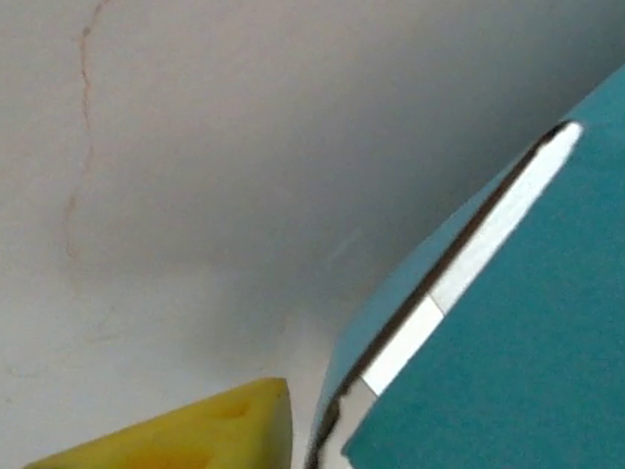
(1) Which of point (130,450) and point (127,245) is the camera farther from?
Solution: point (127,245)
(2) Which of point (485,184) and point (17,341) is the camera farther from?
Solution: point (485,184)
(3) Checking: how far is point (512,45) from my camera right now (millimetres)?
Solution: 195
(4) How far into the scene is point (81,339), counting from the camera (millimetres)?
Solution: 175
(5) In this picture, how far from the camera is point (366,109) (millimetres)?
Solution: 187
